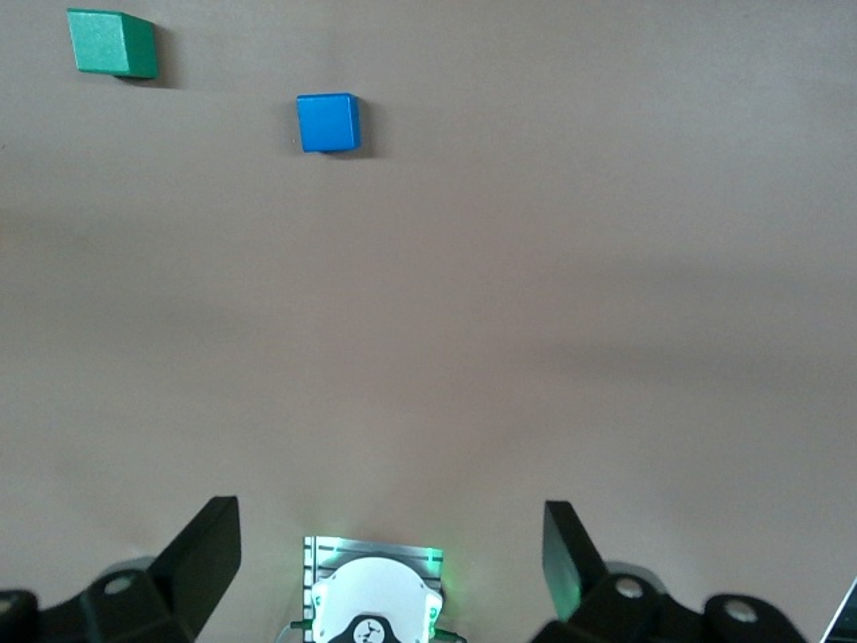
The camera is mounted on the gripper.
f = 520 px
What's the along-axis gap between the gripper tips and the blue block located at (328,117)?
33.9cm
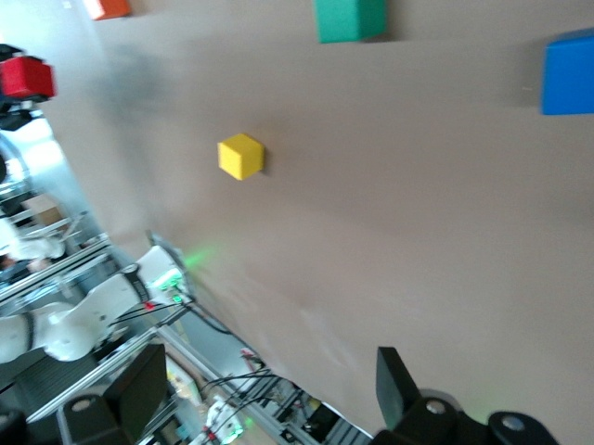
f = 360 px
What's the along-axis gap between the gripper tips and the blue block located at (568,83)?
9.4cm
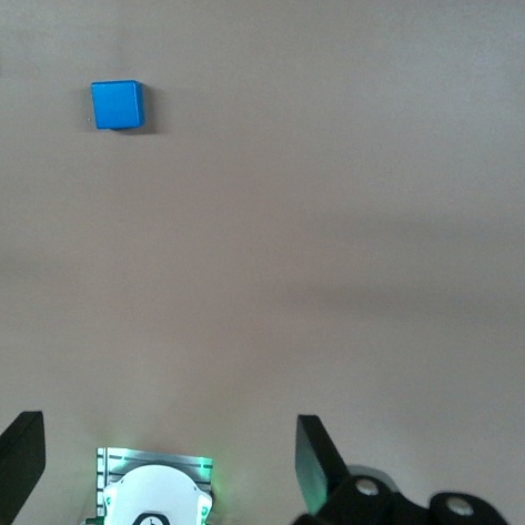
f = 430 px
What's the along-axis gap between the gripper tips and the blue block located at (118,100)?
33.7cm
